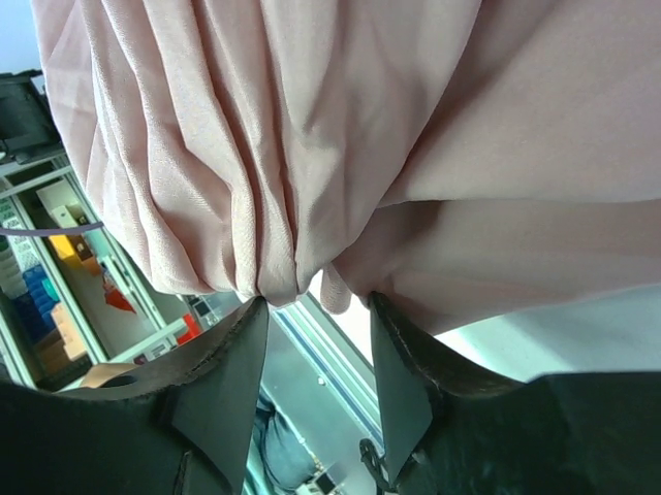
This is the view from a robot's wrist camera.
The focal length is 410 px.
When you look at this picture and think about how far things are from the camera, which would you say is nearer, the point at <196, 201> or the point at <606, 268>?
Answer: I'd say the point at <606, 268>.
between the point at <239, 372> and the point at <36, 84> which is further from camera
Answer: The point at <36, 84>, it's more distant.
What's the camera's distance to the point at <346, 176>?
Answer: 9.6 centimeters, roughly.
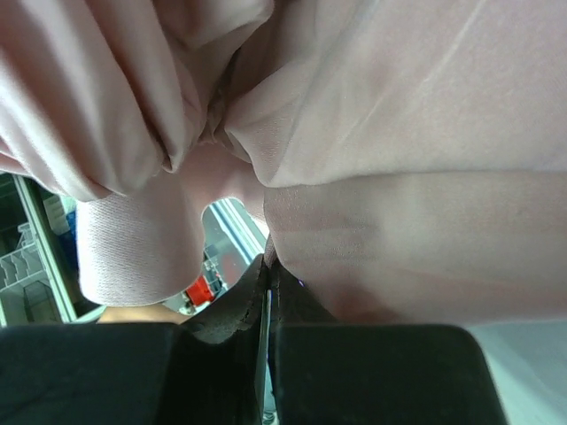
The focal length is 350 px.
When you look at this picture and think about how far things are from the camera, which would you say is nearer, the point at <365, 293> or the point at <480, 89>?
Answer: I'd say the point at <480, 89>.
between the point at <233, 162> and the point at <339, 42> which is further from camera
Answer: The point at <233, 162>, it's more distant.
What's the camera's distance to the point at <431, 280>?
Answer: 10.2 centimeters, roughly.
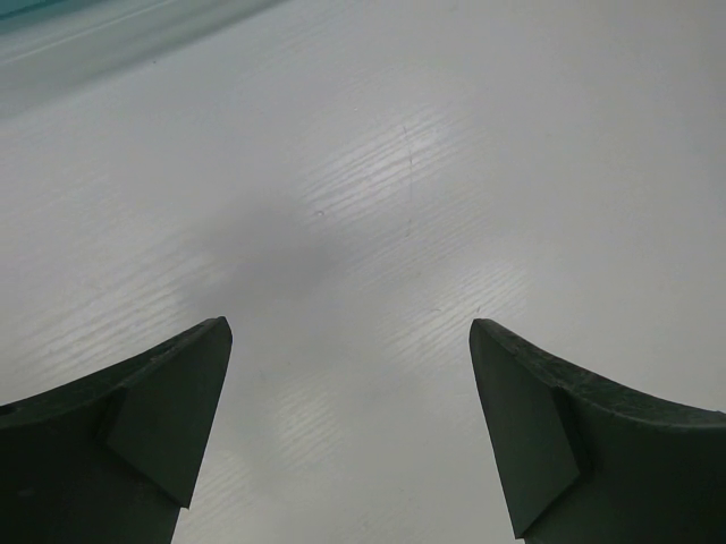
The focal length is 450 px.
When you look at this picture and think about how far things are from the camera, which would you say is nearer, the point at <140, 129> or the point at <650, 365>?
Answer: I'd say the point at <140, 129>.
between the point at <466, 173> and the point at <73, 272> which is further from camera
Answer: The point at <466, 173>, it's more distant.
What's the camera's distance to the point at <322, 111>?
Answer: 26.5 centimeters, roughly.
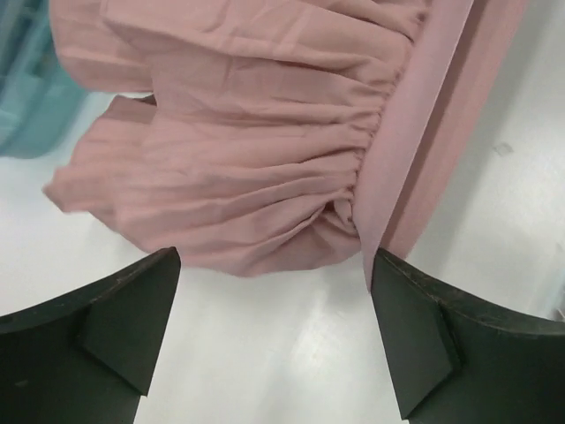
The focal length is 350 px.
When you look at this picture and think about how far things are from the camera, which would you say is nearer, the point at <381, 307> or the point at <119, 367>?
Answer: I'd say the point at <119, 367>.
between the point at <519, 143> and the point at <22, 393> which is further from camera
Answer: The point at <519, 143>, it's more distant.
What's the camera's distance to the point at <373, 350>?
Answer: 29.2 centimeters, roughly.
